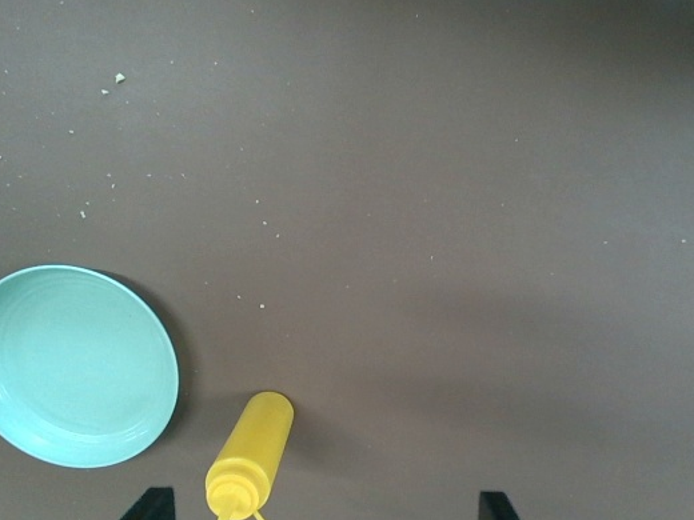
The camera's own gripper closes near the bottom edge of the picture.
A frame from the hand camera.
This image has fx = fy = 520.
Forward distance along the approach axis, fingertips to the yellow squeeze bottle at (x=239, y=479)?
182 mm
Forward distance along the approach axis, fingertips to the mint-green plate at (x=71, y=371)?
329 mm
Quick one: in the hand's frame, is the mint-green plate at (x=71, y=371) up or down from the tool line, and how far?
Down 33 mm
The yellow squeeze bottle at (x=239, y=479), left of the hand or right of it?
Left
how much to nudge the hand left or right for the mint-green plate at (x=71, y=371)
Left 269 mm
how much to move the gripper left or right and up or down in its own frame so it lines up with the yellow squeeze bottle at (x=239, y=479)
Left 74 mm / down 75 mm
